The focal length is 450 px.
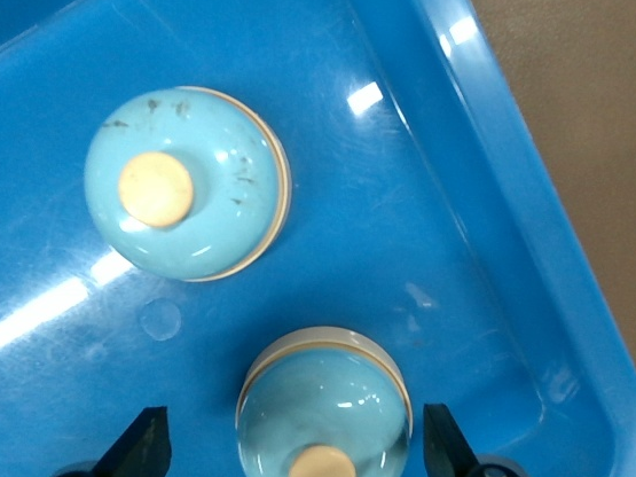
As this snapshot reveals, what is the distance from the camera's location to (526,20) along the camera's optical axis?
0.153 meters

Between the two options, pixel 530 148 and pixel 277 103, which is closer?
pixel 530 148

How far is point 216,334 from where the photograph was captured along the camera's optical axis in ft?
0.546

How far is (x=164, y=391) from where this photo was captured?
0.169 meters

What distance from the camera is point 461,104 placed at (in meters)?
0.127

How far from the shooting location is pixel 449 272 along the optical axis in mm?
161

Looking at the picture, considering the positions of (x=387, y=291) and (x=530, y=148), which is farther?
(x=387, y=291)

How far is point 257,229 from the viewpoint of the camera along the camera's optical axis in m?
0.133

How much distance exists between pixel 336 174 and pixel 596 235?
0.324 feet

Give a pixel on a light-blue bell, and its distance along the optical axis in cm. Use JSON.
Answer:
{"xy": [323, 434], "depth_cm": 12.9}

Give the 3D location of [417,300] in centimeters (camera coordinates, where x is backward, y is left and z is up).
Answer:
(-16.2, -3.7, -2.3)

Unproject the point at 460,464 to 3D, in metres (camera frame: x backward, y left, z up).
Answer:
(-0.112, -0.037, -0.059)

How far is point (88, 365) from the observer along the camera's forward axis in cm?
16.8

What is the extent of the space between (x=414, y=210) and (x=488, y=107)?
4.4 cm

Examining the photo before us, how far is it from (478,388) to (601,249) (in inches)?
2.71

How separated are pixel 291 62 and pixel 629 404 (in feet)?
0.515

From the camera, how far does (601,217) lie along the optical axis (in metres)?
0.160

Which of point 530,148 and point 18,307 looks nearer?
point 530,148
